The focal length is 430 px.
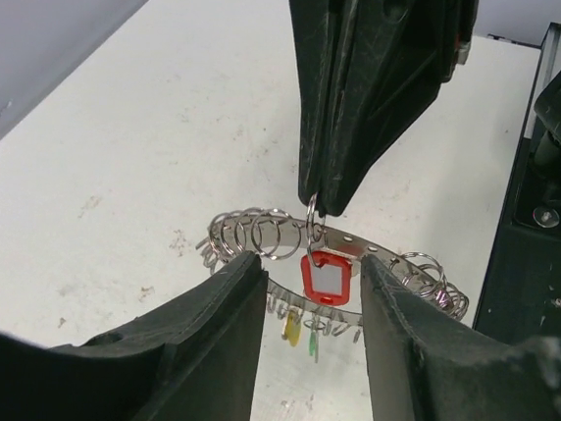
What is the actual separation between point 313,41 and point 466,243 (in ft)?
1.319

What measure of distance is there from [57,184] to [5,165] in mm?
97

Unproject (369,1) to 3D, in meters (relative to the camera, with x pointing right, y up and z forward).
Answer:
(0.029, 0.068, 0.136)

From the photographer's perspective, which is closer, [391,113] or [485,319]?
[391,113]

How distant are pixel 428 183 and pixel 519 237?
12.8cm

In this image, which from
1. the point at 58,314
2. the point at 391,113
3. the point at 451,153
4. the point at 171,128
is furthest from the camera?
the point at 171,128

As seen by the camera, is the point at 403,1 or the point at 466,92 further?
the point at 466,92

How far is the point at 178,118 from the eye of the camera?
652 millimetres

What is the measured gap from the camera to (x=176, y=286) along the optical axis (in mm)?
505

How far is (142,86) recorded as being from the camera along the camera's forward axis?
70.0 centimetres

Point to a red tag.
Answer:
[327, 277]

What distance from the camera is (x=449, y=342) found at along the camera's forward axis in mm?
70

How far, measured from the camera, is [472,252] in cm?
47.3

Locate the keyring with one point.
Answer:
[402, 260]

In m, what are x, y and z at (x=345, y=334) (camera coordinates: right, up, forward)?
(0.070, -0.131, 0.444)

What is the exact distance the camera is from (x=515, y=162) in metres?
0.534

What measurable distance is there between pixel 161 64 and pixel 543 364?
77.1 centimetres

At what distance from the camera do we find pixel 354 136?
0.154 m

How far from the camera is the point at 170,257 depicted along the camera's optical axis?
1.722 ft
